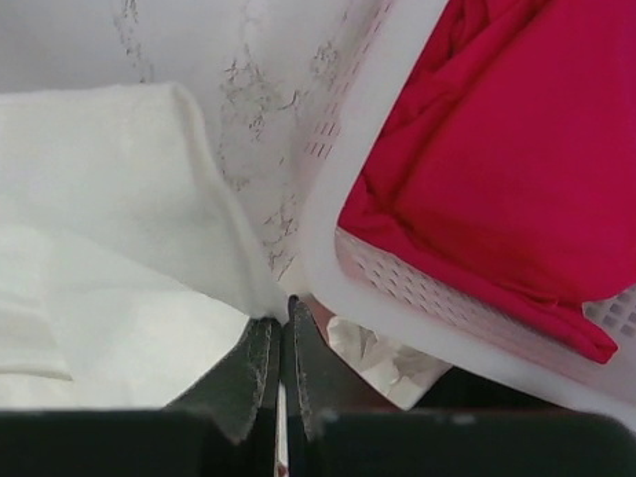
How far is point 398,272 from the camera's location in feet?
0.869

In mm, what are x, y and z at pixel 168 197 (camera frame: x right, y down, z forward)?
(-49, -13, 173)

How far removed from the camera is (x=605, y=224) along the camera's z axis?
35.3 centimetres

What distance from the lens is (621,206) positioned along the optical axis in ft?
1.148

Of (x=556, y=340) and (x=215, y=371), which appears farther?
(x=556, y=340)

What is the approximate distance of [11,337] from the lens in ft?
0.797

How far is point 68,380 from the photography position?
25.6 cm

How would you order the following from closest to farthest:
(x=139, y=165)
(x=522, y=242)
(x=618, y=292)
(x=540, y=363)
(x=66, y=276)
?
(x=139, y=165) → (x=66, y=276) → (x=540, y=363) → (x=522, y=242) → (x=618, y=292)

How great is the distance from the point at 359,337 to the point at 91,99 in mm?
196

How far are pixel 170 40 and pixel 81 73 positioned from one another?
4.2 cm

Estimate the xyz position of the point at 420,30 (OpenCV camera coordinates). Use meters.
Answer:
(0.034, -0.069, 0.179)

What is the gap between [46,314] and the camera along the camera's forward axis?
0.236 metres

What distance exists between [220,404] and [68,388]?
21.4cm

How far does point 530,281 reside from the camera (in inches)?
14.14

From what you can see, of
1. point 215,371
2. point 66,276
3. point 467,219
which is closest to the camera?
point 215,371

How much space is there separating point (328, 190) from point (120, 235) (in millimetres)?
74

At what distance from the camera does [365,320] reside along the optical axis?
21.0 cm

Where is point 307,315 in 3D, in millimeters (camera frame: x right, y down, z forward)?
(-3, 19, 130)

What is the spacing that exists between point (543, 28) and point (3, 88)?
261 mm

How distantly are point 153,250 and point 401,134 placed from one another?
155 millimetres

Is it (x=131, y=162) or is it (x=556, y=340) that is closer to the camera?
(x=131, y=162)

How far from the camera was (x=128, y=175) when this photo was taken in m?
0.173

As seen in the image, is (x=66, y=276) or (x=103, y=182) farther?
(x=66, y=276)
